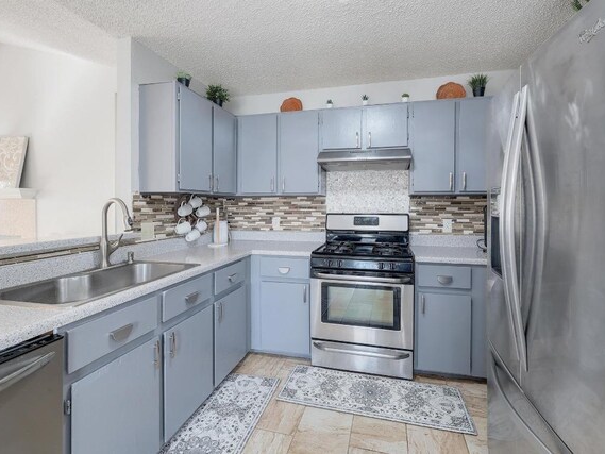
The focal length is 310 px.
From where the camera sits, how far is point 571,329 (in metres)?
0.79

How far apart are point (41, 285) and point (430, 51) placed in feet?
9.18

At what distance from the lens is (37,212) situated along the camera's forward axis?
3.11m

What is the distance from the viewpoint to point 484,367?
2.12m

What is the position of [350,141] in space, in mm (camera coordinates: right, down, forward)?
(413, -726, 2649)

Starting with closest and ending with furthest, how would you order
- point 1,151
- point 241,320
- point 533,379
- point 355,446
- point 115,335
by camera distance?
1. point 533,379
2. point 115,335
3. point 355,446
4. point 241,320
5. point 1,151

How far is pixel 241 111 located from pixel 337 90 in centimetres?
100

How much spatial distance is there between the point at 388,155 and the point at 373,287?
101cm

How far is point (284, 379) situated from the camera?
227 cm

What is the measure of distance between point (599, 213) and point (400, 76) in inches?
94.1

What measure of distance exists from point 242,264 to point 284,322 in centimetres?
58

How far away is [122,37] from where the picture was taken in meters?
2.20

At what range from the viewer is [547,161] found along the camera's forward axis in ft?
2.89

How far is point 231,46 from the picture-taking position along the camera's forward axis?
7.49 feet

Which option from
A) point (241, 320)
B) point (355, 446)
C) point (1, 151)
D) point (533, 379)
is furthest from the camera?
point (1, 151)

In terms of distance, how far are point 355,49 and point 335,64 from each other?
26cm

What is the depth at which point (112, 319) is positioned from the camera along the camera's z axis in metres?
1.25

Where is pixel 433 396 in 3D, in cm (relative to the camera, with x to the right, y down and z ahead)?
(87, 111, 203)

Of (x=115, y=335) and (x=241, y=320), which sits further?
(x=241, y=320)

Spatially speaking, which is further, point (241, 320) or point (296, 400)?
point (241, 320)

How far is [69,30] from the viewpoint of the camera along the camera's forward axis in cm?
213

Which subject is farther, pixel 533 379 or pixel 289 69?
pixel 289 69

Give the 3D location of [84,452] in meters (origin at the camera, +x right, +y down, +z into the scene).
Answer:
(-0.77, 0.80, 1.13)
